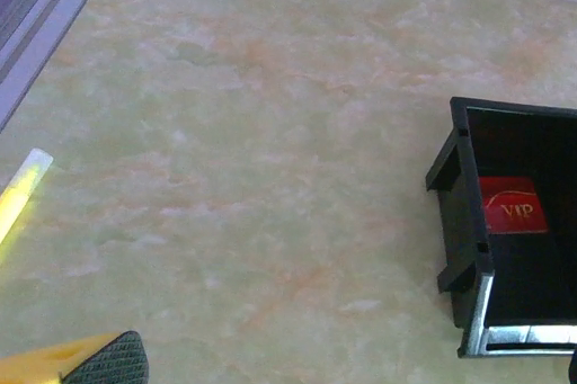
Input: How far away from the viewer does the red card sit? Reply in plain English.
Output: Roughly 38.0 centimetres.
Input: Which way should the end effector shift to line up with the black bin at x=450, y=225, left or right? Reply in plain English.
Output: Should be right.
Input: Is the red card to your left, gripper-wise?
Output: No
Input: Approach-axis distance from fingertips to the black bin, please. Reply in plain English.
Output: Around 21.7 centimetres forward.
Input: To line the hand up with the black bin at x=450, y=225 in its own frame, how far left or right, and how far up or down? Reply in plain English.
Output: It's 6.9 centimetres right and 11.7 centimetres down in the gripper's frame.
